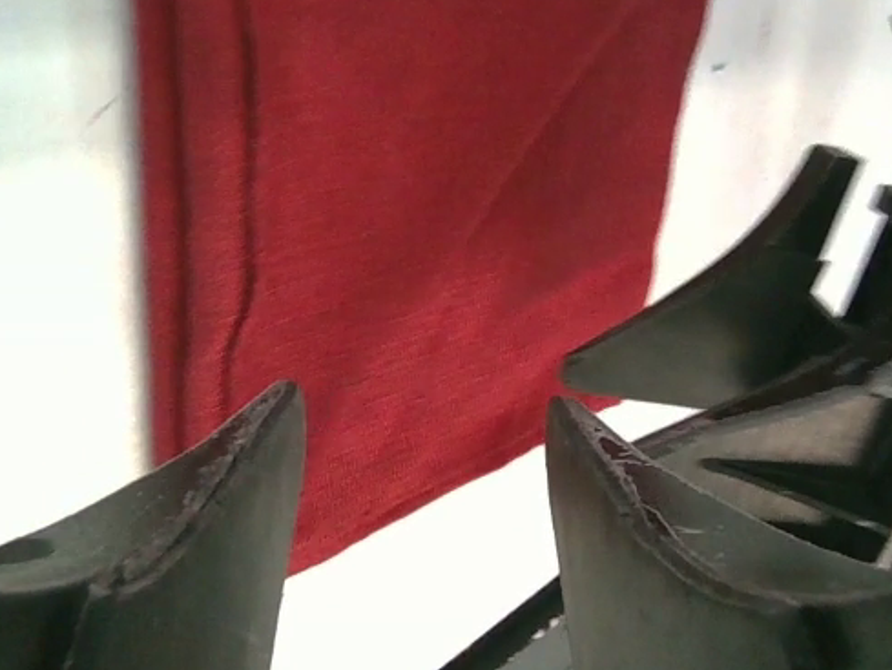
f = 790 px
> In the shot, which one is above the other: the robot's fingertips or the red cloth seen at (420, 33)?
the red cloth seen at (420, 33)
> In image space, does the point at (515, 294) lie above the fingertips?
yes
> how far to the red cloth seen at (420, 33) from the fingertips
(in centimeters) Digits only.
13.0
